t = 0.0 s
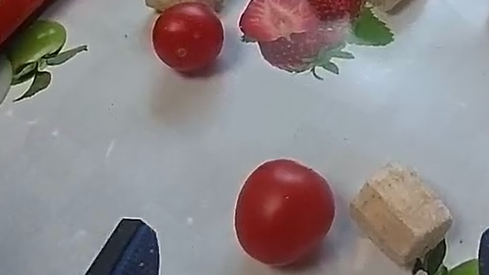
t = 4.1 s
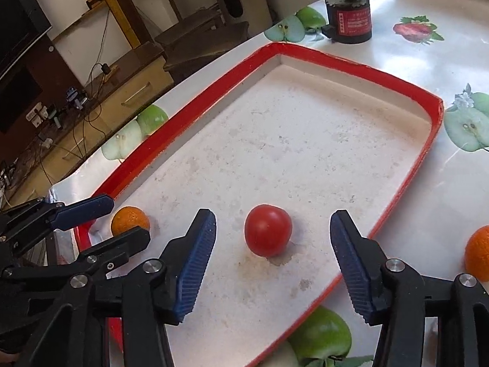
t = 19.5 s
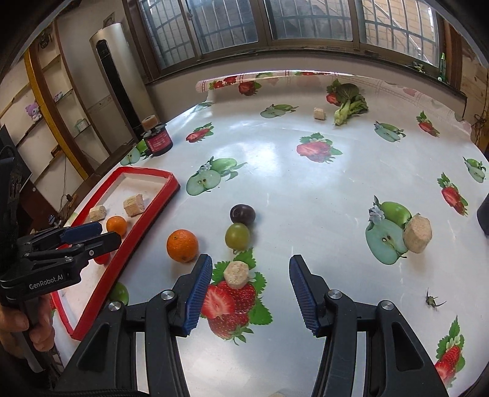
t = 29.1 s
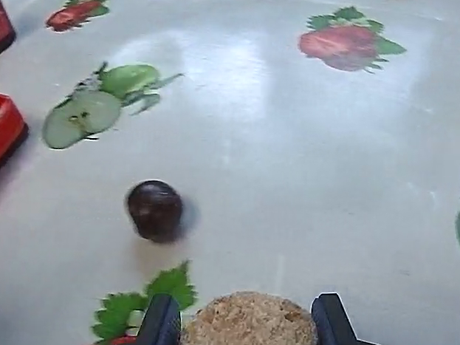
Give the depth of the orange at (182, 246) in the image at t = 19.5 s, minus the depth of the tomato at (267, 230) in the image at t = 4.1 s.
2.8 cm.
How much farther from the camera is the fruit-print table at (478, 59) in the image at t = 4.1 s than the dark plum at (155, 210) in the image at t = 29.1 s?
3.4 cm.
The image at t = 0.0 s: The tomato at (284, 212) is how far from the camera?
Roughly 16.2 cm.
